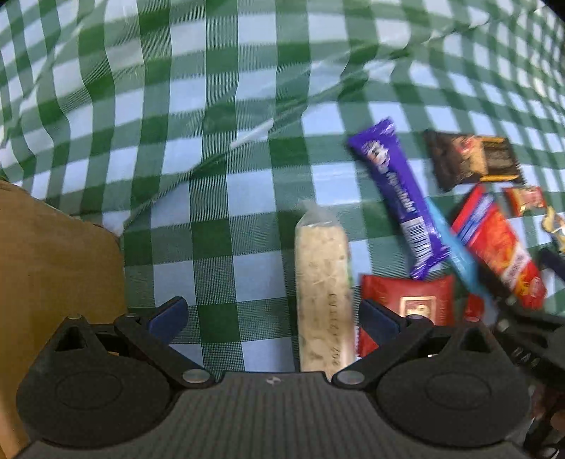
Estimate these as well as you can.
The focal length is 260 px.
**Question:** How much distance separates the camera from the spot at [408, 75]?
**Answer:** It's about 19.8 cm away.

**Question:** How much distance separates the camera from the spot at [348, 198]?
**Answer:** It's about 17.9 cm away.

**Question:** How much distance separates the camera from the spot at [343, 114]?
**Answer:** It's about 19.2 cm away.

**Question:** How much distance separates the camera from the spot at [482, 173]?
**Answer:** It's about 16.4 cm away.

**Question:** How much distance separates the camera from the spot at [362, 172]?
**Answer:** It's about 18.2 cm away.

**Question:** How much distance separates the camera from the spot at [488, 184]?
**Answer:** It's about 17.8 cm away.

